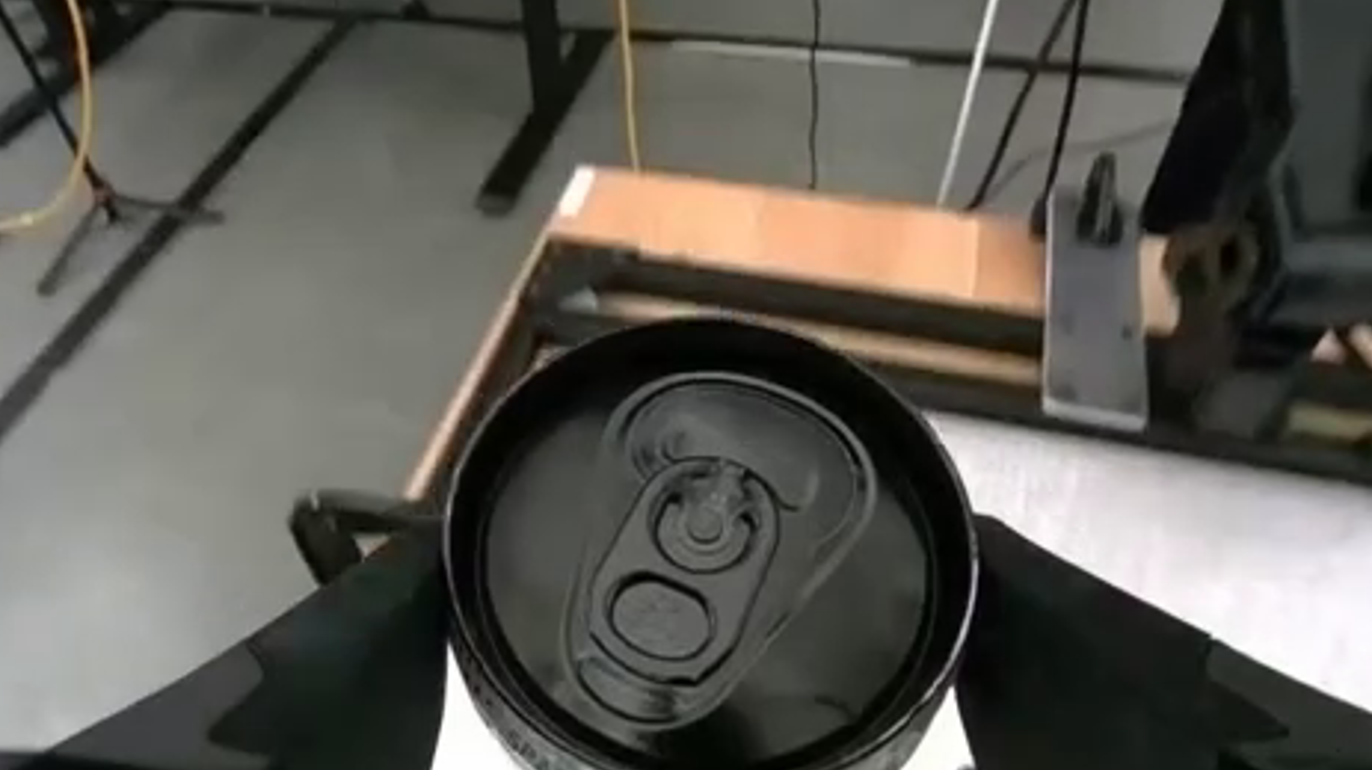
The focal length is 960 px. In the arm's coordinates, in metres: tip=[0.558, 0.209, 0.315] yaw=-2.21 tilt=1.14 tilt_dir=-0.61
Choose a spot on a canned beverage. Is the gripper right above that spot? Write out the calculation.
Canned beverage: at (712, 564)
Where the gripper would land: (674, 560)
Gap right in the image: about 0.003 m
Gap up in the image: about -0.006 m
Image right, in the arm's axes = (cos(yaw), sin(yaw)) = (cos(-2.21), sin(-2.21)) = (-0.597, -0.803)
Image up, in the arm's axes = (-sin(yaw), cos(yaw)) = (0.803, -0.597)
Move = gap right * image right + gap up * image up = 0.003 * (-0.597, -0.803) + (-0.006) * (0.803, -0.597) = (-0.007, 0.001) m
Target = tip + move = (0.558, 0.209) + (-0.007, 0.001) = (0.551, 0.210) m
Distance to move = sqrt((-0.007)^2 + 0.001^2) = 0.007 m
Lined up (within 0.02 m)? 0.007 < 0.02, so yes
